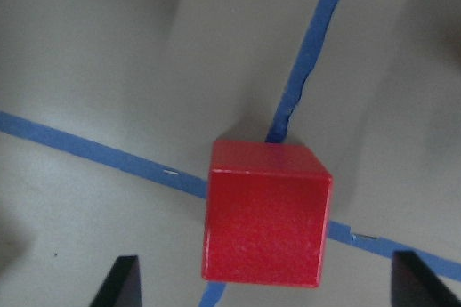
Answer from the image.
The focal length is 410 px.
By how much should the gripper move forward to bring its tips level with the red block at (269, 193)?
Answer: 0.5 cm
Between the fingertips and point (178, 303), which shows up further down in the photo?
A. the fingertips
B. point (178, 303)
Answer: B
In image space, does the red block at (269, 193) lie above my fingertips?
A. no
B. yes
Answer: B
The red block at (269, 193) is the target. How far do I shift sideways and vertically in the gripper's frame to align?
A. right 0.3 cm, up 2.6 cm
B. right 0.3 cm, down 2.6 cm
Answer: A
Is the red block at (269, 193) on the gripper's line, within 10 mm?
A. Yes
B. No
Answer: B
